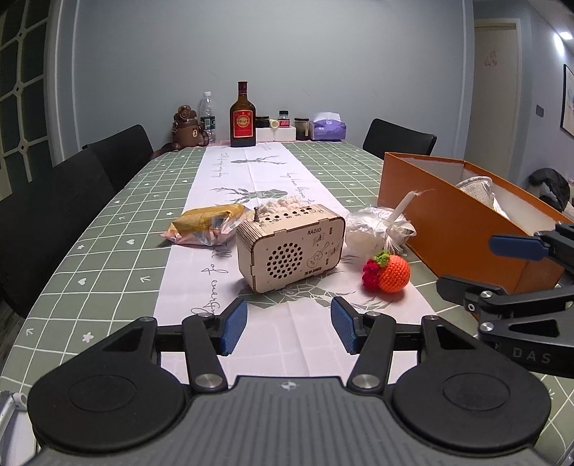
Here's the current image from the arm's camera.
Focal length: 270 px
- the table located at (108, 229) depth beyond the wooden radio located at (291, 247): 127 mm
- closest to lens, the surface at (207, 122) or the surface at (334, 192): the surface at (334, 192)
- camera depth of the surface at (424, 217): 331 mm
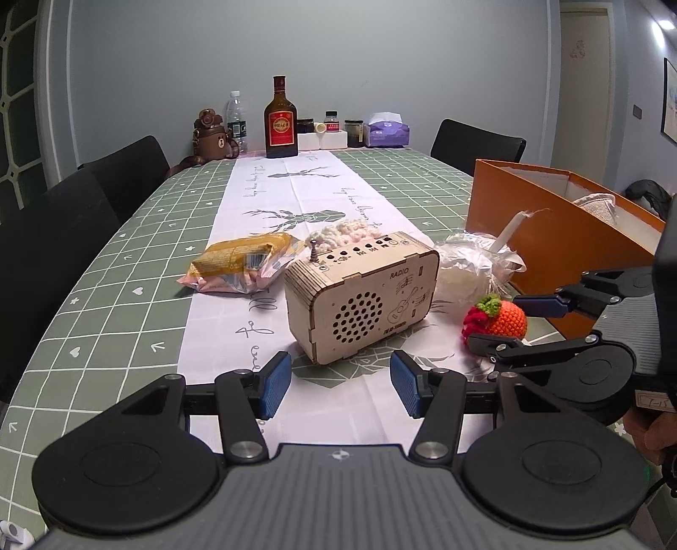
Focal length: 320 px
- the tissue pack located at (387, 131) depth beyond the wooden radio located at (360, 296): 782 mm
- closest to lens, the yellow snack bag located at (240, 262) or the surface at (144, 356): the surface at (144, 356)
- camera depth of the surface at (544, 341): 247 mm
